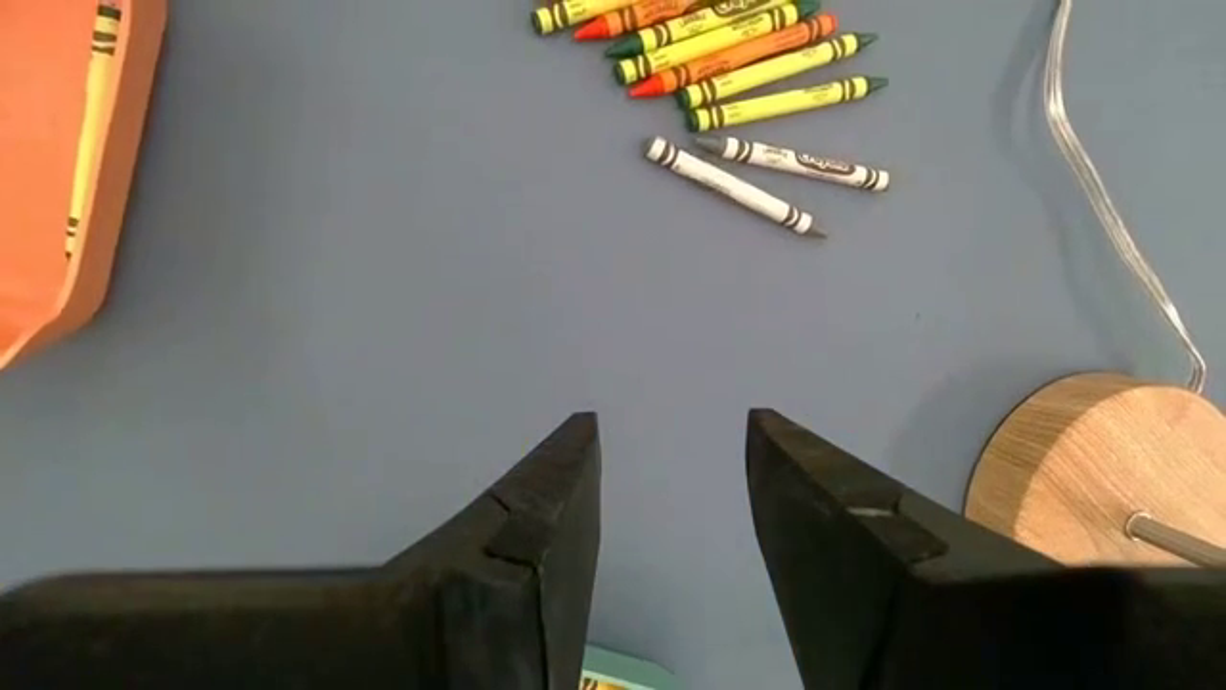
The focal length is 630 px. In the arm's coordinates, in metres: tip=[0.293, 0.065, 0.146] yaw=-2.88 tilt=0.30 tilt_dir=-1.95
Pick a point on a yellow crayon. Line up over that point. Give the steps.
Yellow crayon: pixel (849, 89)
Going straight down, the gripper lands at: (572, 343)
Offset right in the picture ≈ 0.118 m
Offset up in the picture ≈ 0.106 m
Picture right, in the arm's axes = (cos(yaw), sin(yaw)) = (cos(-2.88), sin(-2.88)) = (-0.966, -0.259)
Picture up, in the arm's axes = (-sin(yaw), cos(yaw)) = (0.259, -0.966)
Move = offset right * picture right + offset up * picture up = 0.118 * (-0.966, -0.259) + 0.106 * (0.259, -0.966) = (-0.087, -0.133) m
Goal = tip + move = (0.293, 0.065) + (-0.087, -0.133) = (0.206, -0.068) m
Distance to move = sqrt((-0.087)^2 + (-0.133)^2) = 0.159 m
Already lined up (within 0.02 m)? 0.159 >= 0.02, so no
